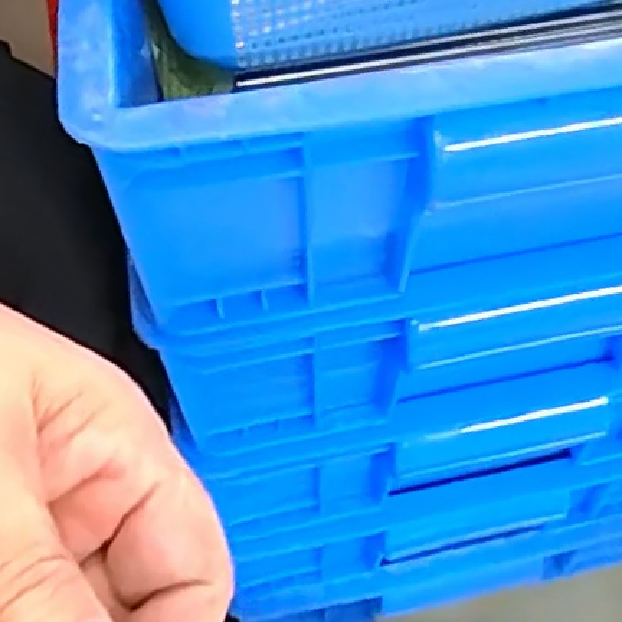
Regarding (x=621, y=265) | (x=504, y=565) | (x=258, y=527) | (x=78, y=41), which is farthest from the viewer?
(x=504, y=565)

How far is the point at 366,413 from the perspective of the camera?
1.307 feet

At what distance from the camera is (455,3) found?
0.307 metres

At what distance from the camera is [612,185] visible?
303mm

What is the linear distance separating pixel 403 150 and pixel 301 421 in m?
0.176

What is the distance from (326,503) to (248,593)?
115 millimetres

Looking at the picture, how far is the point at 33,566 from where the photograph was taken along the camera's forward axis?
17.1 cm

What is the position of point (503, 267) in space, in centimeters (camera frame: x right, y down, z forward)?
(7.4, -1.8, 32.5)

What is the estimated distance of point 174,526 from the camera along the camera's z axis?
191mm

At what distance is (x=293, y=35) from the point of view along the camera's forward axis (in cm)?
29.4

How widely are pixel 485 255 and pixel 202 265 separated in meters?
0.106

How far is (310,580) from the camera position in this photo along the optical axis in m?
0.560

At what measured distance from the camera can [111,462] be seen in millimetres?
189

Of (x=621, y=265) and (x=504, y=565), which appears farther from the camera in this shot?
(x=504, y=565)

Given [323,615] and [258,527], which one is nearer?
[258,527]

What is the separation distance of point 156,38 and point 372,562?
1.202ft

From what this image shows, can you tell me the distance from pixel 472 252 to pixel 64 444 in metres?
0.177

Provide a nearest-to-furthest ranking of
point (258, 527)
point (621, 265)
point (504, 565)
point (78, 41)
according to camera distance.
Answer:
1. point (78, 41)
2. point (621, 265)
3. point (258, 527)
4. point (504, 565)

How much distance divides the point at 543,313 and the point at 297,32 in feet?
0.487

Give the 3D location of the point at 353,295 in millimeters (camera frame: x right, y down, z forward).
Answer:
(16, -7, 314)

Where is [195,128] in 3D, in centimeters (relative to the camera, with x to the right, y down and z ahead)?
(-3.0, -4.8, 22.1)

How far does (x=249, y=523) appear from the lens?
0.476 m
